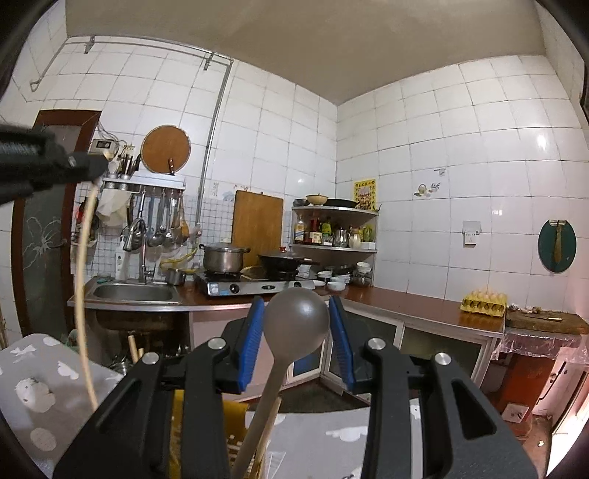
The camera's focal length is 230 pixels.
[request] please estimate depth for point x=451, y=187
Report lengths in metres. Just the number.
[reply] 1.34
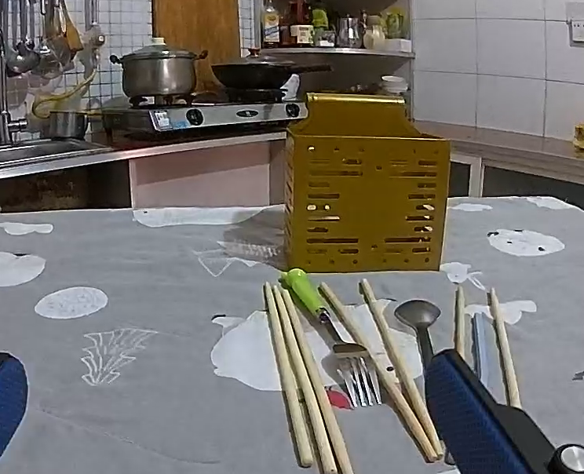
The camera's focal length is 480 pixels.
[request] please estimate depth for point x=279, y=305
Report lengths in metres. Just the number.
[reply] 0.38
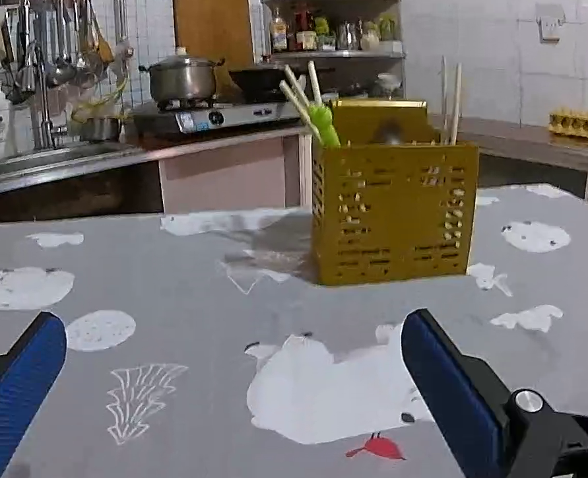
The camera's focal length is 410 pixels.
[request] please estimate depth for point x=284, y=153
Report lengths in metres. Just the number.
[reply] 1.54
